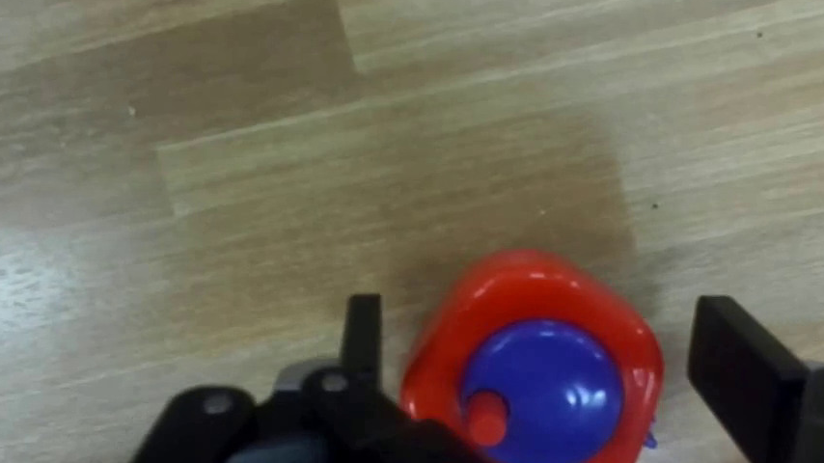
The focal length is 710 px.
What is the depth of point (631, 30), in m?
0.174
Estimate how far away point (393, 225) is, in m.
0.178
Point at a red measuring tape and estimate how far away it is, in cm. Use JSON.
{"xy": [552, 377], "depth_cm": 15.1}
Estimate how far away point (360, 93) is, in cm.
17.3
